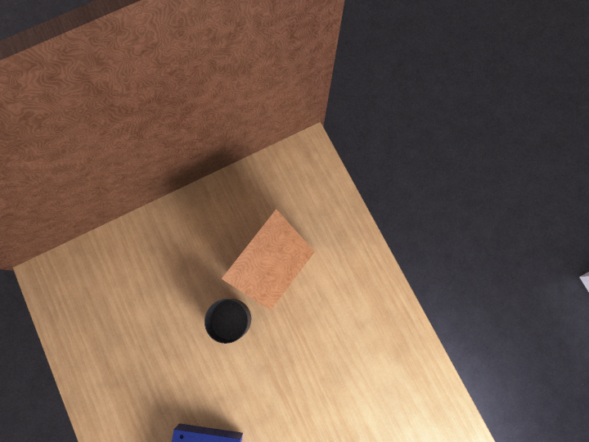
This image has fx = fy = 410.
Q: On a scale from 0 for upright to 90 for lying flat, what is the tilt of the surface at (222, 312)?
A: Approx. 90°
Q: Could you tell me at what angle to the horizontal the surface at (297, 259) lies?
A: Approx. 60°
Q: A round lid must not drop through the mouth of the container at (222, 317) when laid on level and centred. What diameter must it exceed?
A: Approx. 81mm
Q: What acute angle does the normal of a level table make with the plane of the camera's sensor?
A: Approx. 79°
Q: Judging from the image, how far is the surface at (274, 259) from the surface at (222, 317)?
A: Approx. 175mm
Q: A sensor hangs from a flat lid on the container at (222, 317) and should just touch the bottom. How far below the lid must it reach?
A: Approx. 58mm
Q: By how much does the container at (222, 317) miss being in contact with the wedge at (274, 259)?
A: Approx. 21mm
